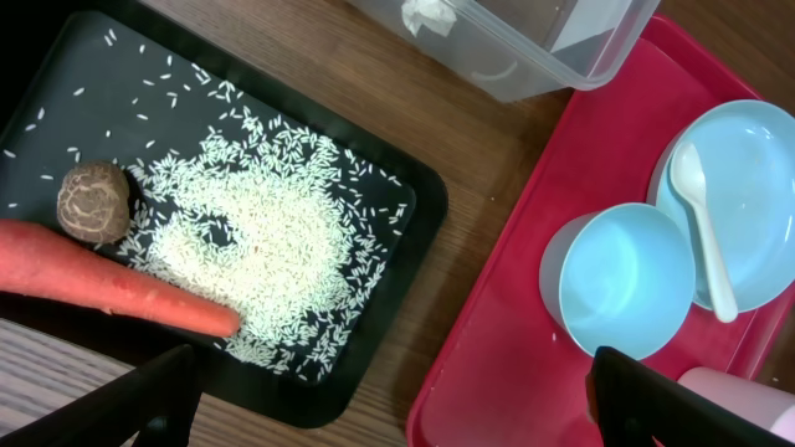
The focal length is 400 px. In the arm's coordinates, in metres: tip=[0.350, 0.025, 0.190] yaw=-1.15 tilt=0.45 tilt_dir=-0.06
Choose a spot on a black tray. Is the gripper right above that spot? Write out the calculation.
Black tray: at (304, 404)
Going straight down, the gripper lands at: (335, 255)
Gap right in the picture ≈ -0.023 m
Gap up in the picture ≈ -0.105 m
Picture right, in the arm's axes = (cos(yaw), sin(yaw)) = (cos(-1.15), sin(-1.15)) = (0.408, -0.913)
Picture up, in the arm's axes = (-sin(yaw), cos(yaw)) = (0.913, 0.408)
Move = gap right × picture right + gap up × picture up = -0.023 × (0.408, -0.913) + (-0.105) × (0.913, 0.408) = (-0.105, -0.022) m
Goal = tip + move = (0.350, 0.025) + (-0.105, -0.022) = (0.245, 0.003) m
Length of the move = √((-0.105)² + (-0.022)²) = 0.107 m
Lined up (within 0.02 m)? 0.107 ≥ 0.02, so no
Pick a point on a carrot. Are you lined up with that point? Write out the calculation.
Carrot: at (54, 271)
Going straight down, the gripper lands at: (335, 255)
Gap right in the picture ≈ -0.158 m
Gap up in the picture ≈ -0.001 m
Picture right, in the arm's axes = (cos(yaw), sin(yaw)) = (cos(-1.15), sin(-1.15)) = (0.408, -0.913)
Picture up, in the arm's axes = (-sin(yaw), cos(yaw)) = (0.913, 0.408)
Move = gap right × picture right + gap up × picture up = -0.158 × (0.408, -0.913) + (-0.001) × (0.913, 0.408) = (-0.065, 0.144) m
Goal = tip + move = (0.350, 0.025) + (-0.065, 0.144) = (0.285, 0.169) m
Length of the move = √((-0.065)² + 0.144²) = 0.158 m
Lined up (within 0.02 m)? 0.158 ≥ 0.02, so no
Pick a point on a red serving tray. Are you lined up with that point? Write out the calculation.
Red serving tray: at (501, 399)
Going straight down, the gripper lands at: (335, 255)
Gap right in the picture ≈ 0.135 m
Gap up in the picture ≈ -0.123 m
Picture right, in the arm's axes = (cos(yaw), sin(yaw)) = (cos(-1.15), sin(-1.15)) = (0.408, -0.913)
Picture up, in the arm's axes = (-sin(yaw), cos(yaw)) = (0.913, 0.408)
Move = gap right × picture right + gap up × picture up = 0.135 × (0.408, -0.913) + (-0.123) × (0.913, 0.408) = (-0.057, -0.173) m
Goal = tip + move = (0.350, 0.025) + (-0.057, -0.173) = (0.293, -0.148) m
Length of the move = √((-0.057)² + (-0.173)²) = 0.182 m
Lined up (within 0.02 m)? 0.182 ≥ 0.02, so no
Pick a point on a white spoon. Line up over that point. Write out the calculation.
White spoon: at (688, 180)
Going straight down, the gripper lands at: (335, 255)
Gap right in the picture ≈ 0.294 m
Gap up in the picture ≈ 0.059 m
Picture right, in the arm's axes = (cos(yaw), sin(yaw)) = (cos(-1.15), sin(-1.15)) = (0.408, -0.913)
Picture up, in the arm's axes = (-sin(yaw), cos(yaw)) = (0.913, 0.408)
Move = gap right × picture right + gap up × picture up = 0.294 × (0.408, -0.913) + 0.059 × (0.913, 0.408) = (0.174, -0.244) m
Goal = tip + move = (0.350, 0.025) + (0.174, -0.244) = (0.524, -0.219) m
Length of the move = √(0.174² + (-0.244)²) = 0.300 m
Lined up already (within 0.02 m)? 0.300 ≥ 0.02, so no
